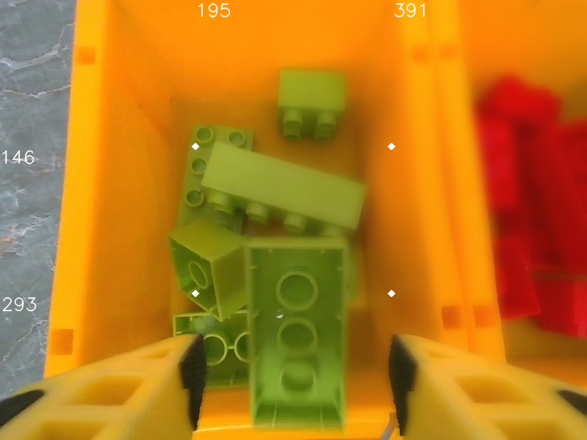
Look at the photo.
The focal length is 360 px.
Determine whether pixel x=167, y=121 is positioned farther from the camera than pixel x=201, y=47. Yep
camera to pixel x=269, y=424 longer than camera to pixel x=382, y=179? Nope
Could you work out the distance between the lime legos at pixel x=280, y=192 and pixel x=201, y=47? ~6.8 cm
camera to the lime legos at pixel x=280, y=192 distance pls ~14.0 cm
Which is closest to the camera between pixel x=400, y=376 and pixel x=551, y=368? Pixel x=400, y=376
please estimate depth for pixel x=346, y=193 ~14.2 cm
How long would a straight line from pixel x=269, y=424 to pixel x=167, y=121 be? ~14.3 cm
